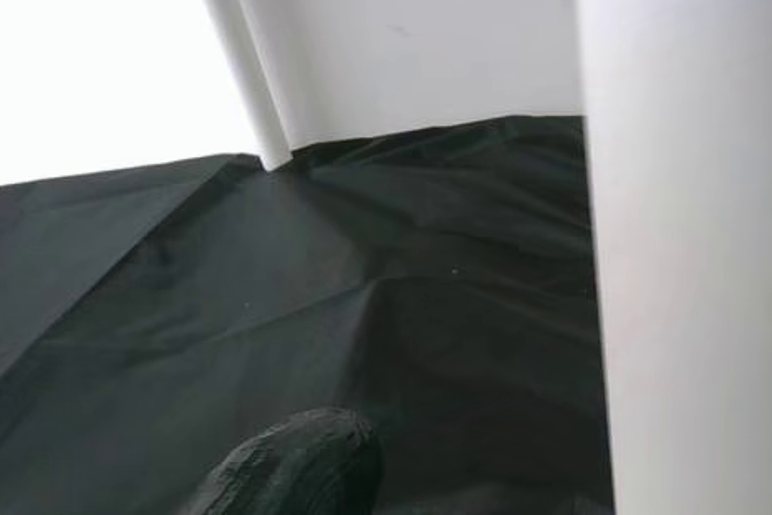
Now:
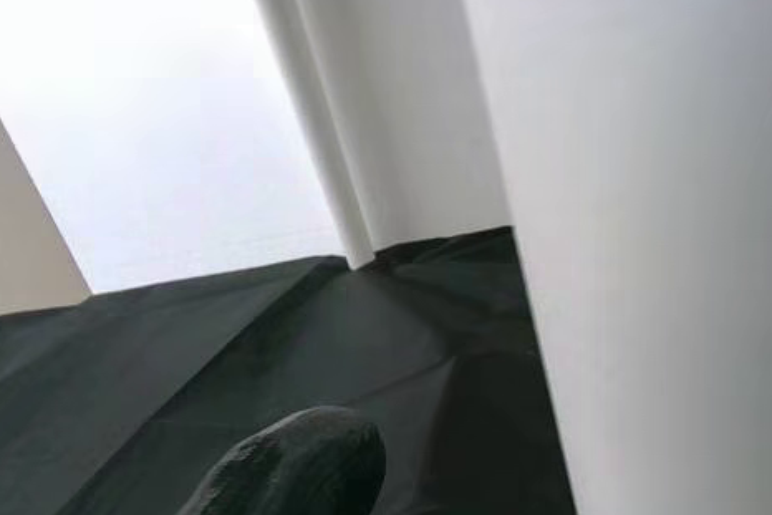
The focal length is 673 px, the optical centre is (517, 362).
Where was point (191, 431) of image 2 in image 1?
[84, 356]
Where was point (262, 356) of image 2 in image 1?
[165, 270]
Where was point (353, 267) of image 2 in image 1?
[268, 168]
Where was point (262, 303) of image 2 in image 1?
[165, 207]
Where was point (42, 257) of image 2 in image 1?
out of view
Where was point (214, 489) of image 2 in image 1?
on the gripper
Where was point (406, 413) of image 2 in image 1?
[323, 339]
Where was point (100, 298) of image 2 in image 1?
out of view
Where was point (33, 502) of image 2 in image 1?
out of view
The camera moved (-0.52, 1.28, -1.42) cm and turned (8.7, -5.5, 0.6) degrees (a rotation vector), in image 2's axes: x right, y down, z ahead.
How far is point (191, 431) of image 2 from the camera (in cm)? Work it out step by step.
Same point in image 1: (84, 356)
Lens distortion: small
Without the rotation = (84, 356) rotated by (-8.7, 5.5, -0.6) degrees = (167, 460)
Shift in y = 460 - 431 = 29 px
Pixels from centre = 460 - 362 = 98 px
Depth = (focal length · move down - pixels from centre · move ahead) / shift = (673 · 1.28 - 98 · (-1.42)) / 29 = (861.44 - (-139.16)) / 29 = 1000.6 / 29 = 34.5 cm
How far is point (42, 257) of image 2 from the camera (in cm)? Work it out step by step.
Same point in image 1: out of view, so can't triangulate
Depth by eye ≈ 55.3 cm
